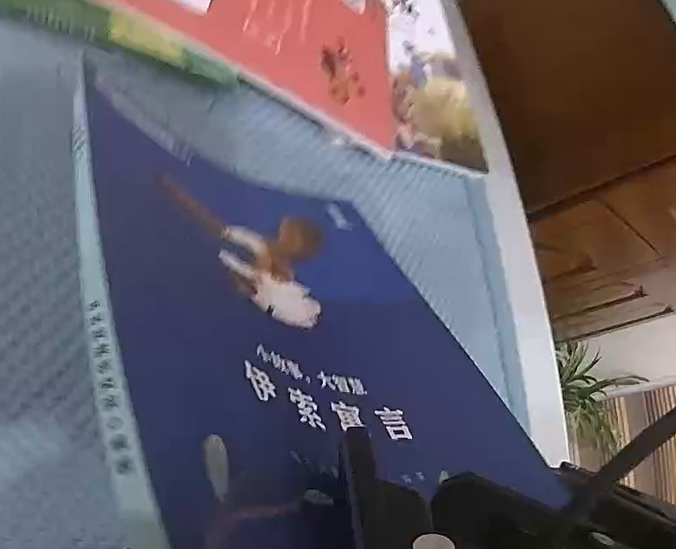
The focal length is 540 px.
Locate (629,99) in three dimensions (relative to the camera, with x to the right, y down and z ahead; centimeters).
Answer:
(31.7, -19.3, 49.7)

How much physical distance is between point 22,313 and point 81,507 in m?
0.073

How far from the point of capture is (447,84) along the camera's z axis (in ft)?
1.414

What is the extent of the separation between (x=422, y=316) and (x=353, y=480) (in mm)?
142

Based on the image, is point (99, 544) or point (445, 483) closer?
point (445, 483)

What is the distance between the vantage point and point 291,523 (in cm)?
10.8

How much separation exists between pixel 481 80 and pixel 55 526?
585 mm

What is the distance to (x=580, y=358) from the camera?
1.672 m

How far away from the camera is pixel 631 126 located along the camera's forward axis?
494mm

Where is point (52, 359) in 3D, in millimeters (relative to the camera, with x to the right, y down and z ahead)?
(-102, 30, 171)

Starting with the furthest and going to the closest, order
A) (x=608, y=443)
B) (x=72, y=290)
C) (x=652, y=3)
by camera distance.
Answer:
(x=608, y=443)
(x=652, y=3)
(x=72, y=290)

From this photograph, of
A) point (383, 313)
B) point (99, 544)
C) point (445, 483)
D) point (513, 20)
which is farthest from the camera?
point (513, 20)

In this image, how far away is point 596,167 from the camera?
0.525 meters

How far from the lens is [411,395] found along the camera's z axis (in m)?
0.189

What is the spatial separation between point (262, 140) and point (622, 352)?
1690 mm

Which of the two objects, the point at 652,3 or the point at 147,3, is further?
the point at 652,3

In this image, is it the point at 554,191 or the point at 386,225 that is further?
the point at 554,191

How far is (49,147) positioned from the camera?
7.54 inches

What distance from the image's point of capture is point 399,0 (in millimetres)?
422

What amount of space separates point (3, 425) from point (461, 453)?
0.158m

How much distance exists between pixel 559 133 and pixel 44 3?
536 millimetres

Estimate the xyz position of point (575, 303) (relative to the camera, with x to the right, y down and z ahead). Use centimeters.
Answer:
(51.0, 5.5, 106.7)

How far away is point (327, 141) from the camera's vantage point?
31.6cm
